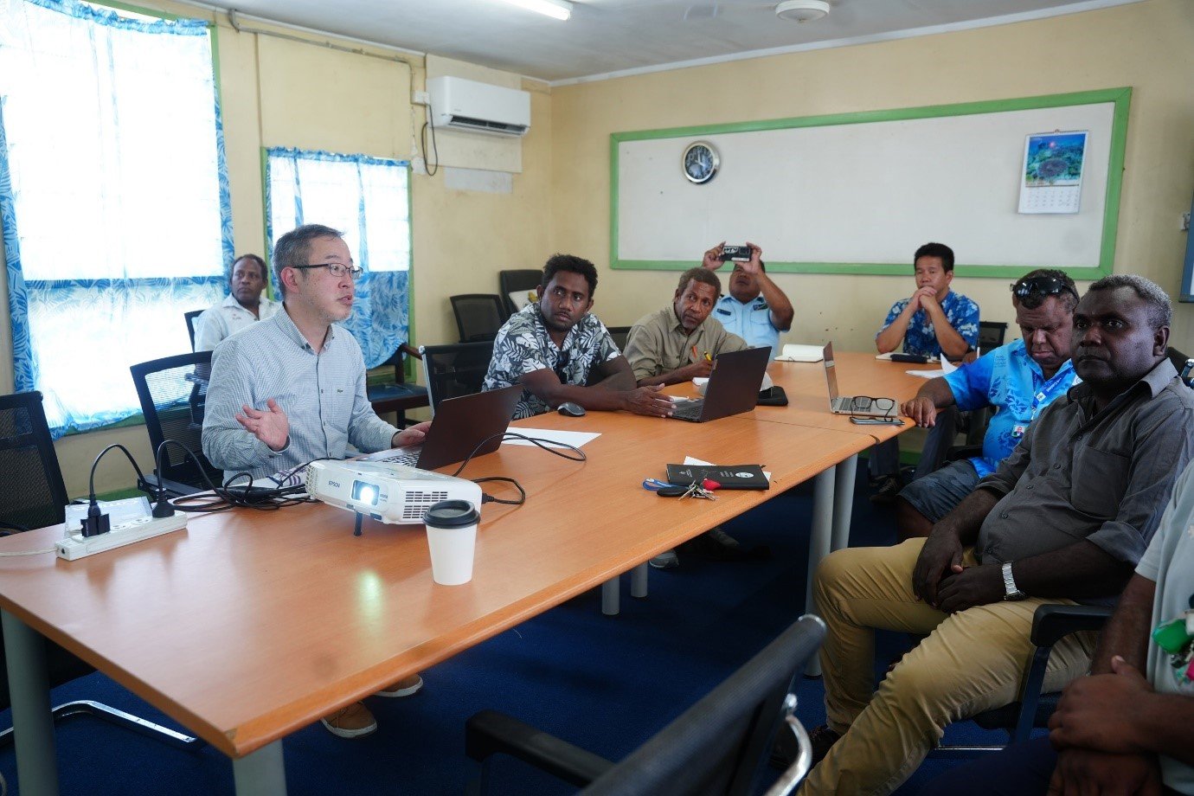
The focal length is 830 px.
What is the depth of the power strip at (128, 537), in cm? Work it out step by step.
Edges: (55, 552), (187, 518)
Real span ≈ 25.2 cm
Apparent span = √((187 − 55)² + (552 − 518)²) = 136 px
Depth = focal length × real span ÷ apparent span = 830 × 25.2 ÷ 136 = 153.8 cm
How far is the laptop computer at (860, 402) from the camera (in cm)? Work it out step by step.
Edges: (822, 353), (898, 416)
Real span ≈ 35.8 cm
Apparent span = √((898 − 822)² + (416 − 353)²) = 99 px
Depth = focal length × real span ÷ apparent span = 830 × 35.8 ÷ 99 = 300.1 cm
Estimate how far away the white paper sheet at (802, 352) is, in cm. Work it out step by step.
Edges: (777, 356), (823, 359)
Real span ≈ 24.9 cm
Apparent span = √((823 − 777)² + (359 − 356)²) = 46 px
Depth = focal length × real span ÷ apparent span = 830 × 24.9 ÷ 46 = 449.3 cm
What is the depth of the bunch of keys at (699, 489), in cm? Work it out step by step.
Edges: (681, 496), (720, 484)
Real span ≈ 9.4 cm
Apparent span = √((720 − 681)² + (496 − 484)²) = 41 px
Depth = focal length × real span ÷ apparent span = 830 × 9.4 ÷ 41 = 190.3 cm
